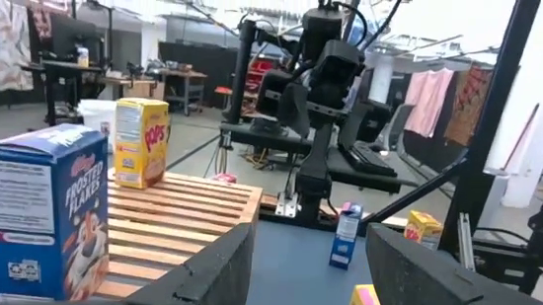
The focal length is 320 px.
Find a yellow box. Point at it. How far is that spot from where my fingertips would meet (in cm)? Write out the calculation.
Where the fingertips would meet: pixel (310, 236), depth ≈ 11.0 cm
Yellow box: pixel (141, 134), depth ≈ 43.3 cm
Ahead = object depth - fingertip depth = 43.3 - 11.0 = 32.3 cm
Right of the fingertips ≈ -20.0 cm
Down from the fingertips ≈ -8.2 cm
Straight-line distance = √(ahead² + right² + down²) = √(32.3² + (-20.0)² + (-8.2)²) = 38.9 cm
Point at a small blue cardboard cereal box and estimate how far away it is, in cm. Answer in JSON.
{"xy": [42, 167], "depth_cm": 17.5}
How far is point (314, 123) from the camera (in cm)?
47.5
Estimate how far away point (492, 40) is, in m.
4.57
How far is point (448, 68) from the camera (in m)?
5.08
